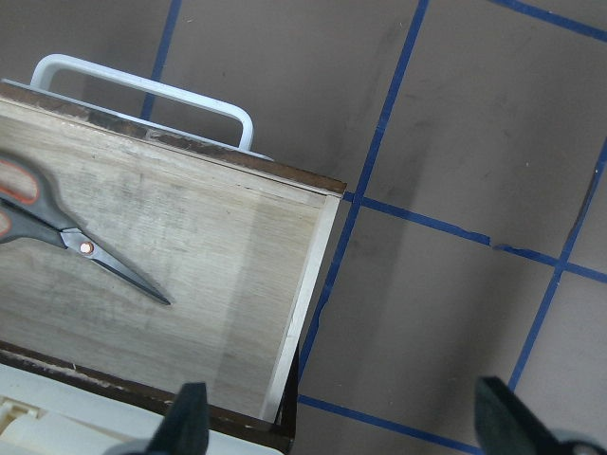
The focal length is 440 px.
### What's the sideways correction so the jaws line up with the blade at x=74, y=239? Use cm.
That's 20.4 centimetres left.

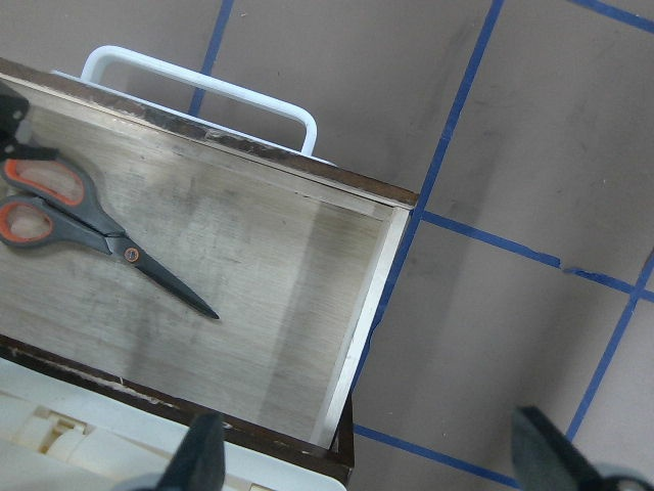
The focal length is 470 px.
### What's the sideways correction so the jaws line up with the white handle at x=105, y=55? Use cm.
That's 16.8 centimetres left.

